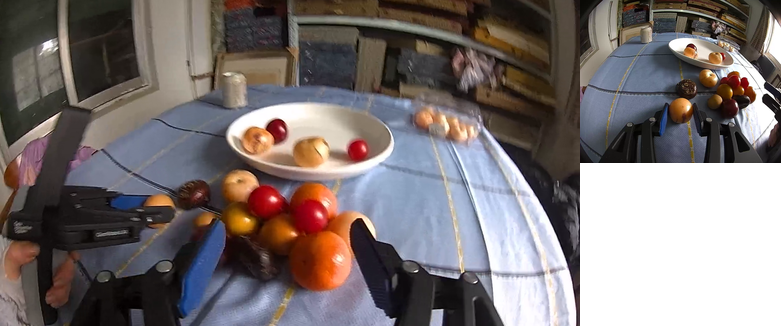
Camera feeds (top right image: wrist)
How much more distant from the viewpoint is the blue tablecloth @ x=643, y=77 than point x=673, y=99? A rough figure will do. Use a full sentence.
In this image, the blue tablecloth @ x=643, y=77 is behind point x=673, y=99 by roughly 29 millimetres.
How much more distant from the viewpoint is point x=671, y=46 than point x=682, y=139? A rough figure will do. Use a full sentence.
In this image, point x=671, y=46 is behind point x=682, y=139 by roughly 150 millimetres.
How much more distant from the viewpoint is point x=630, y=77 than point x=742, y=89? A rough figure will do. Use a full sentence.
In this image, point x=630, y=77 is behind point x=742, y=89 by roughly 30 millimetres.
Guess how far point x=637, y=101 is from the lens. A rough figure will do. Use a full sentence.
Point x=637, y=101 appears at a camera distance of 132 millimetres.
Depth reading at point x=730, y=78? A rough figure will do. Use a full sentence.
Measured from the camera, point x=730, y=78 is 143 millimetres away.
